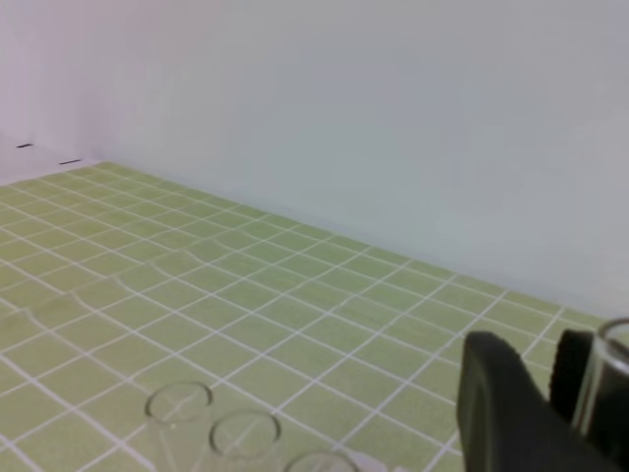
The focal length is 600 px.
Query: How far does the spot at pixel [546, 214] lie from the point of view of this shot?
Result: Around 50.9 centimetres.
Query: Estimate, in the real 3D scene, the distance from the spot at pixel [539, 361] to the spot at pixel [546, 214].
Result: Around 13.8 centimetres.
Query: Which is the more faraway one, the spot at pixel [472, 45] or the spot at pixel [392, 424]?
Result: The spot at pixel [472, 45].
Query: Could you estimate how far the spot at pixel [539, 361] is from the camera?
Result: Around 43.5 centimetres.
Query: How much distance separates the camera from the spot at pixel [50, 245]?
Result: Around 59.3 centimetres.
Query: How much distance separates the camera from the spot at pixel [470, 59]?
Result: Around 50.9 centimetres.
Query: Distance of the spot at pixel [620, 252] from the lens?
Result: Around 48.0 centimetres.
